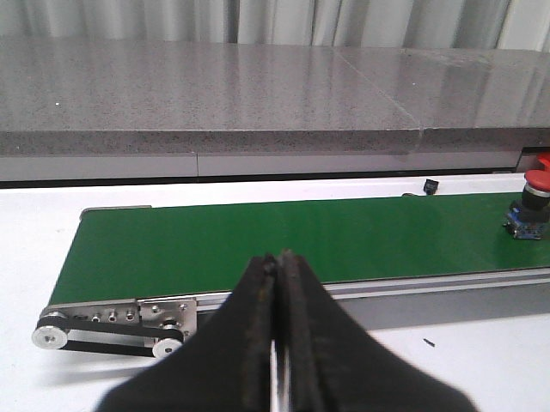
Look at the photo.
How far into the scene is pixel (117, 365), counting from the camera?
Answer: 39.9 centimeters.
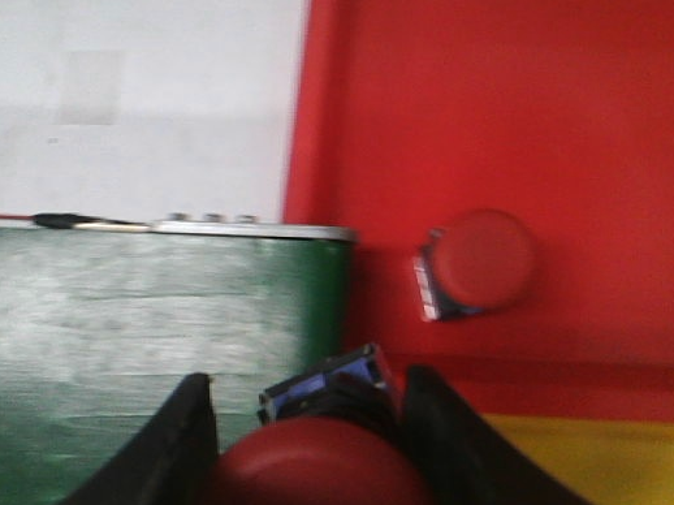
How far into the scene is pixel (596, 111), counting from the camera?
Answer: 32.8 centimeters.
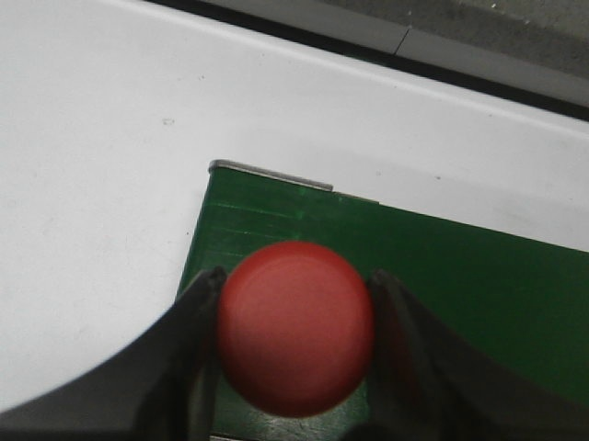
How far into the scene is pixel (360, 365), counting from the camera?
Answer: 10.4 centimeters.
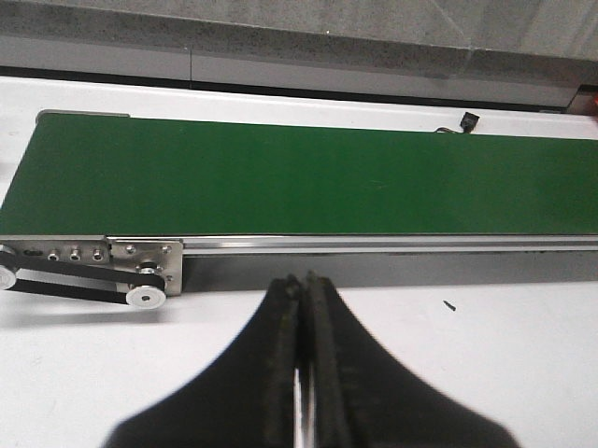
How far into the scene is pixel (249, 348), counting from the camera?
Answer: 8.3 centimeters.
